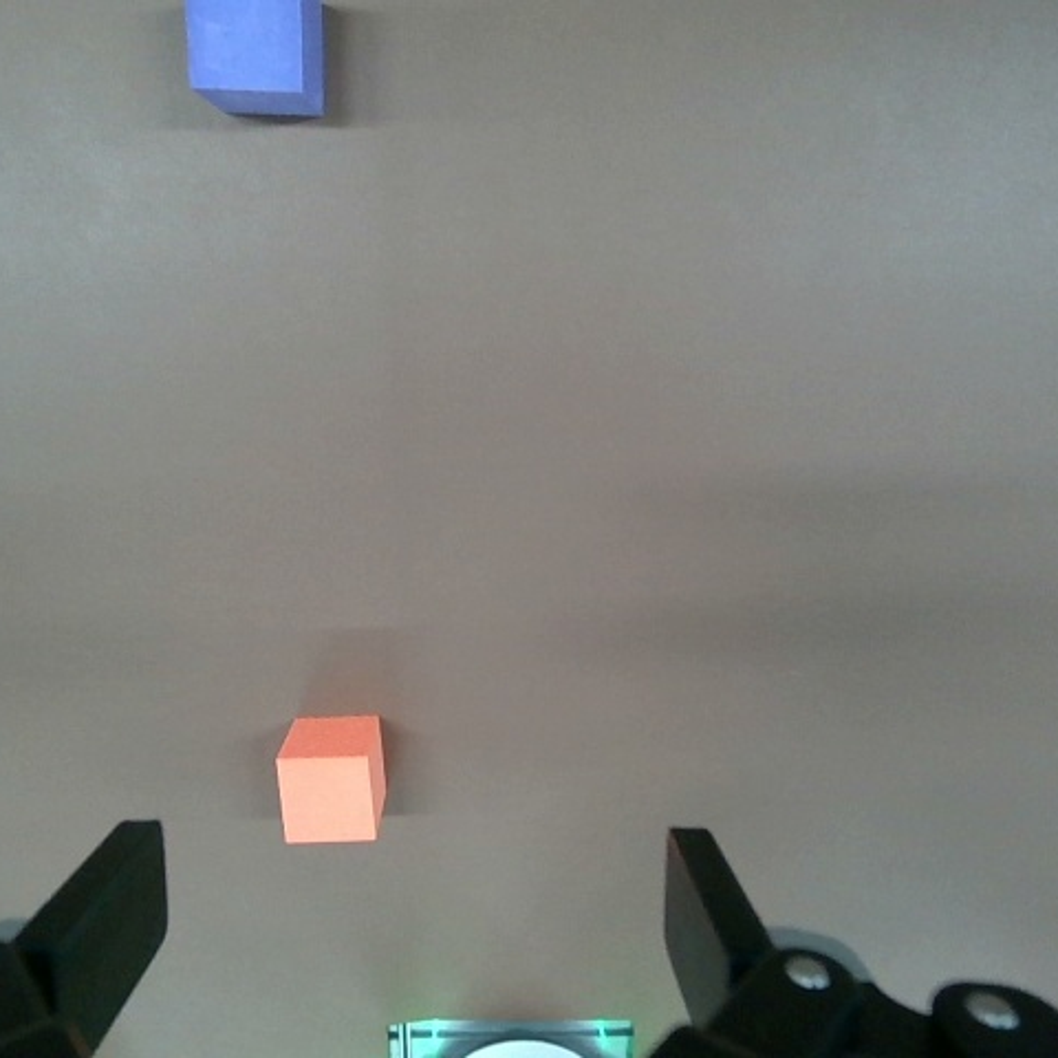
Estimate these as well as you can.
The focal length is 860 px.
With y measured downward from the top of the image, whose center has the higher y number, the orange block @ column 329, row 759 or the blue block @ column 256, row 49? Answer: the orange block
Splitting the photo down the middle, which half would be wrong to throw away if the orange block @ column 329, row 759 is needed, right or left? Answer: left
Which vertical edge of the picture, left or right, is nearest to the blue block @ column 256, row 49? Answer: left
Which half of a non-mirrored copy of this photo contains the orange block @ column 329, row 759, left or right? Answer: left
